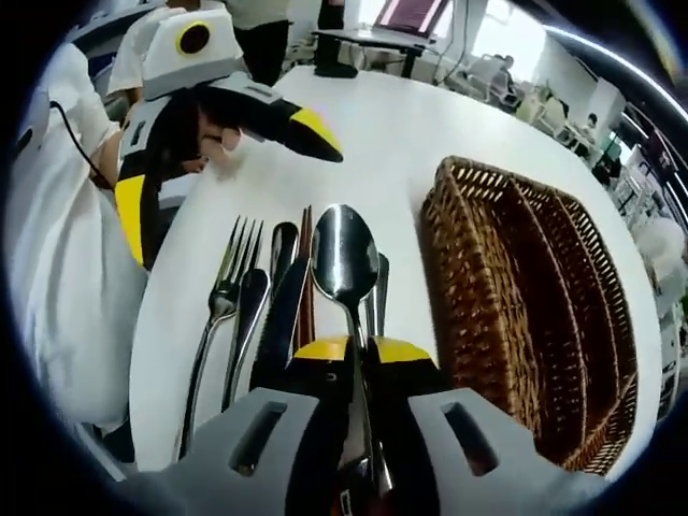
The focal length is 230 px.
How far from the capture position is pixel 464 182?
0.18 metres

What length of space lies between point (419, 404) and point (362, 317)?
83mm

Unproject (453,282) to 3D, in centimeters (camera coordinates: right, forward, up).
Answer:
(6.3, 13.8, -2.6)

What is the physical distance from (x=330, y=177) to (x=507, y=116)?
0.71 metres

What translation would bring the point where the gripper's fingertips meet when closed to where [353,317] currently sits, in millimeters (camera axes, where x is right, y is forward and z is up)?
(-13, 3, 11)

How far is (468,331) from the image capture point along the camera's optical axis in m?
0.11

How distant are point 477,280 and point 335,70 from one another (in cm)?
51.7

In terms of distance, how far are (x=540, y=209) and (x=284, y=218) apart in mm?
275

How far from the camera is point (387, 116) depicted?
31.2cm

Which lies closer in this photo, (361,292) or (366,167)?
(361,292)

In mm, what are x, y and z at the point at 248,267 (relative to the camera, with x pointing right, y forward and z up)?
(-73, 141, -16)

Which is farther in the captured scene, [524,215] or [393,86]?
[393,86]

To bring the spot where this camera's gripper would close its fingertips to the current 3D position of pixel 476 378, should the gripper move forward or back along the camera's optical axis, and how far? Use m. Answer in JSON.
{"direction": "back", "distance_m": 0.032}

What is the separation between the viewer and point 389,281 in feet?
0.50

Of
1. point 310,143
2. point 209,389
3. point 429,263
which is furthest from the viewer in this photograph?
point 429,263

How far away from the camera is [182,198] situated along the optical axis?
0.29 meters

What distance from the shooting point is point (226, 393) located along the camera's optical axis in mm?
92

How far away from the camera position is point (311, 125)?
137 mm

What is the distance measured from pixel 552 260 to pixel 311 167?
0.754 feet

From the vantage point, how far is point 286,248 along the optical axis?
0.15 metres

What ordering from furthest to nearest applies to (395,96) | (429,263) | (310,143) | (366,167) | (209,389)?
(395,96) → (366,167) → (429,263) → (310,143) → (209,389)

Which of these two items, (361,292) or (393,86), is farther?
(393,86)

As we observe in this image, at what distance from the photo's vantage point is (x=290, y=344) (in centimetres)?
11.6

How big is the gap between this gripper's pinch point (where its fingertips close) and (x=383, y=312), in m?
0.02

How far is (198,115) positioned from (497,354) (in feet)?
0.85

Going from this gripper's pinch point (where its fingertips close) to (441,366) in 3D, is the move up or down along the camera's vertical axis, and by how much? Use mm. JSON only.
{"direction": "down", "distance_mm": 23}

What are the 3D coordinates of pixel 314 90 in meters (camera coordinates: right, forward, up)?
(-0.079, 0.350, 0.284)
